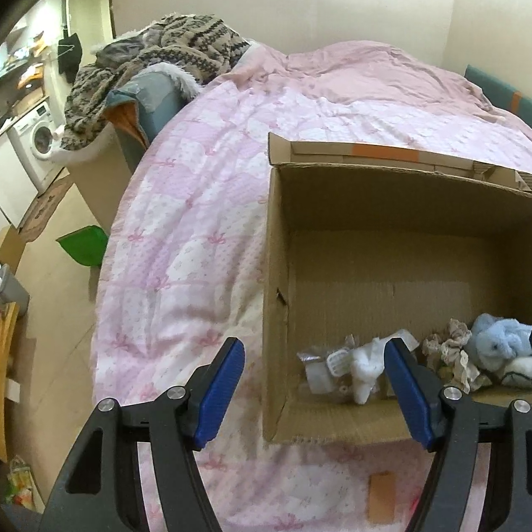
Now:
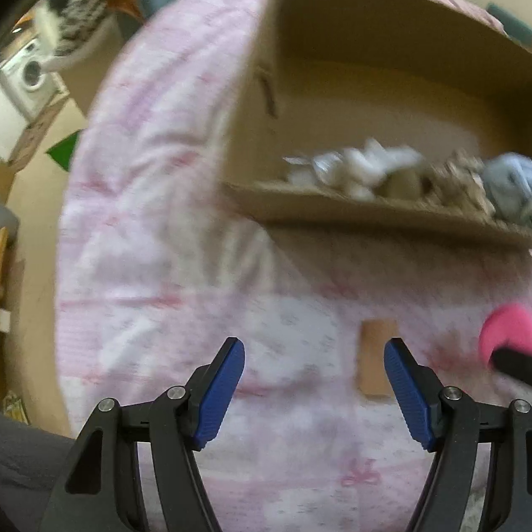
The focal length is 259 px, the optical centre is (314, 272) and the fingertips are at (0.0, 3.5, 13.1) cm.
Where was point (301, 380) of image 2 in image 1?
[325, 517]
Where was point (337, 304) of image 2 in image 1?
[349, 465]
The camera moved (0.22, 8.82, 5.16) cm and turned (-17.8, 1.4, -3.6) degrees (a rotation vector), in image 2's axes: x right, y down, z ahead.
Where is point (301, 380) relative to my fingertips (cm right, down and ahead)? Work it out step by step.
Match in image 1: (325, 517)
Lens distortion: too large to triangulate
Depth ≈ 15.4 cm
Right of the camera ≈ -0.8 cm
Down from the camera ≈ 6.8 cm
Offset = (right, down, depth) − fingertips = (-0.8, 6.8, 15.4) − (0.0, 3.5, 13.1) = (-0.8, 3.3, 2.3) cm
Would closing now pinch that exact spot? no
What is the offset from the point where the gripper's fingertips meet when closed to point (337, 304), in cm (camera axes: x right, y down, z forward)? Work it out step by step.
Match in image 1: (349, 465)
Lens distortion: too large to triangulate
Depth ≈ 17.3 cm
Right of the camera = (x − centre x) × depth / focal length = (337 − 314) × 17.3 / 259 = 1.5 cm
Down from the camera = (y − centre y) × depth / focal length = (304 − 272) × 17.3 / 259 = 2.1 cm
Offset = (right, down, depth) − fingertips = (1.5, 2.1, 17.3) − (0.0, 3.5, 13.1) = (1.5, -1.4, 4.2) cm
Would closing now pinch that exact spot? no
